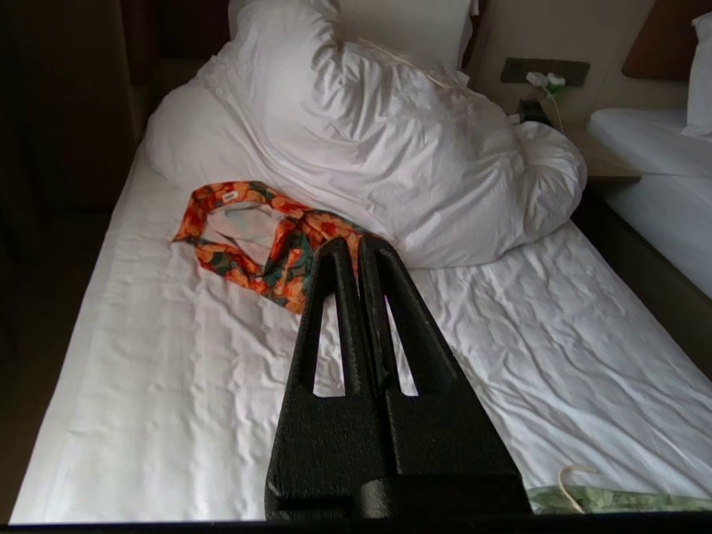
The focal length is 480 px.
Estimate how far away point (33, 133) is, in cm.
174.3
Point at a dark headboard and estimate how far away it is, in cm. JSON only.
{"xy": [664, 45], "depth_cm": 180.2}
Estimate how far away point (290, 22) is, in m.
1.028
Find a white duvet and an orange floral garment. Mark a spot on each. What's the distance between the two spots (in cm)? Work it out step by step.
White duvet: at (308, 113), depth ~ 96.7 cm
Orange floral garment: at (308, 227), depth ~ 95.3 cm
Gap across the image ~ 23.2 cm
Depth gap = 96.7 - 95.3 = 1.4 cm
Distance = sqrt(gap across the image**2 + depth gap**2) = sqrt(23.2**2 + 1.4**2) = 23.2 cm
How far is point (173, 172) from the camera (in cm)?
115.9
